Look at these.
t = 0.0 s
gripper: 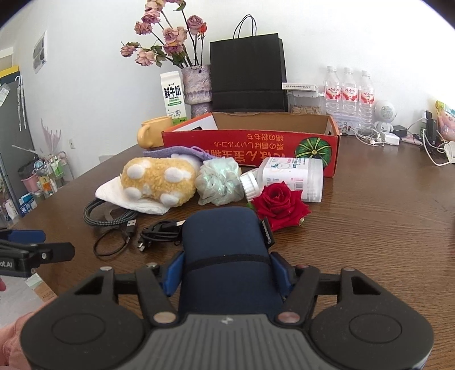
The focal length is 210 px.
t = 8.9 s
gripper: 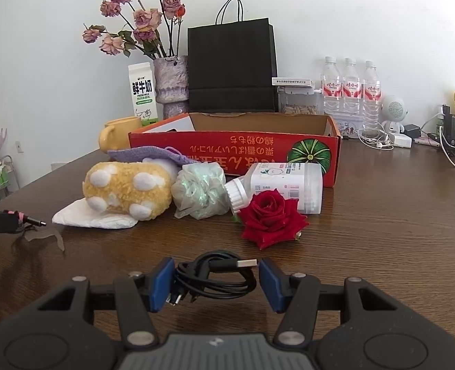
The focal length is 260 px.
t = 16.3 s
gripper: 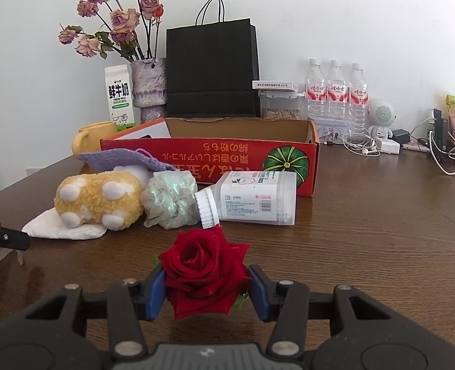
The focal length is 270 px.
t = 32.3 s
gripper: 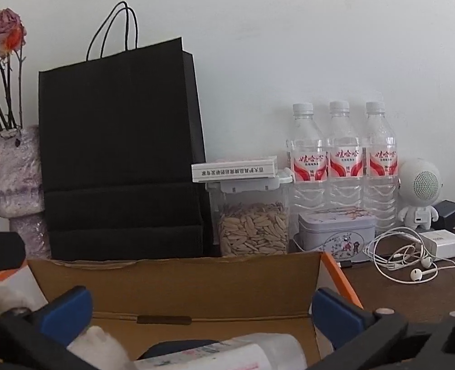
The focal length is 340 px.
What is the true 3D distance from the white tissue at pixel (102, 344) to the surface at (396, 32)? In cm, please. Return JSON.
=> {"result_cm": 63.3}
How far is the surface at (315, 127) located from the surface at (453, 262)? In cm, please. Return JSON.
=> {"result_cm": 29.2}
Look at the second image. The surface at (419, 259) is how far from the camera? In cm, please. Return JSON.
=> {"result_cm": 17.9}
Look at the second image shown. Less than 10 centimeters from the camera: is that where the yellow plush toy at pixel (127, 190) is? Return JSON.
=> {"result": false}
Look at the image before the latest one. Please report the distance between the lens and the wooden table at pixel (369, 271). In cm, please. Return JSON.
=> {"result_cm": 19.6}
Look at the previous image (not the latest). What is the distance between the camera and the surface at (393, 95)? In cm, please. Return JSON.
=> {"result_cm": 65.7}
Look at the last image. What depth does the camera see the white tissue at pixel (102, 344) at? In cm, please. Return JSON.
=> {"result_cm": 18.9}
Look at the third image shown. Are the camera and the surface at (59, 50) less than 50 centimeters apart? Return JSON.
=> {"result": false}
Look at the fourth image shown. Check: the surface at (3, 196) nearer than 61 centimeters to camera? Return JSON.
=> {"result": true}
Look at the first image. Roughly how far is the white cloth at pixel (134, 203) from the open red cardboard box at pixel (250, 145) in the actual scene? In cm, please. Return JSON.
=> {"result_cm": 20.0}
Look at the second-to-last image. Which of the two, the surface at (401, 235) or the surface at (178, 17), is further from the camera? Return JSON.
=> {"result": "surface at (178, 17)"}
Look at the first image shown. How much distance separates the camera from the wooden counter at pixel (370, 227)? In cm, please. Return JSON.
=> {"result_cm": 20.4}
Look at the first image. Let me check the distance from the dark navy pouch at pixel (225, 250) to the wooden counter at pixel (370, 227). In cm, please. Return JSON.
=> {"result_cm": 18.5}
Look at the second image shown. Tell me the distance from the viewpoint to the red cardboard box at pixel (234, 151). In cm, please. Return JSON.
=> {"result_cm": 35.2}
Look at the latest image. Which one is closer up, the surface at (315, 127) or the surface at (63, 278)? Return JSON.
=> {"result": "surface at (63, 278)"}
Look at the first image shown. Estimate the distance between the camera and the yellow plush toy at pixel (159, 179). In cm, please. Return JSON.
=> {"result_cm": 24.8}
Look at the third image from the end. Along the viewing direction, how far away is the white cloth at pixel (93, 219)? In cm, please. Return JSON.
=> {"result_cm": 25.3}
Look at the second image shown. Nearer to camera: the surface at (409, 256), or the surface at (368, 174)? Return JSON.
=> {"result": "surface at (409, 256)"}
